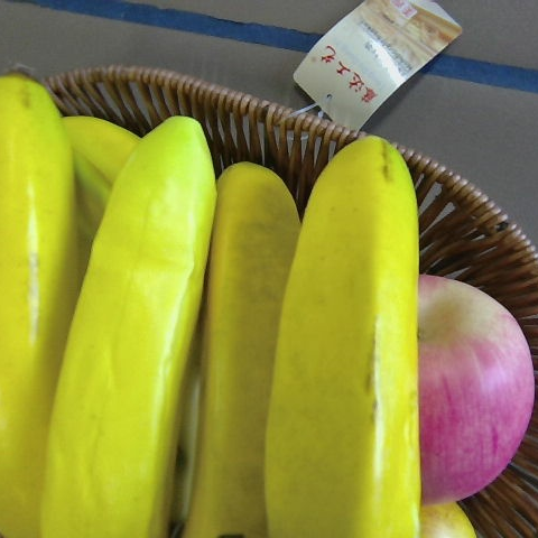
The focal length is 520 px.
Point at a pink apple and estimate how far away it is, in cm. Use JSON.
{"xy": [476, 381], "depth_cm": 16.0}
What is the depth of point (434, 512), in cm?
19.7
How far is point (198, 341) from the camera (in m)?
0.17
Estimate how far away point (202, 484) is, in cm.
15.5
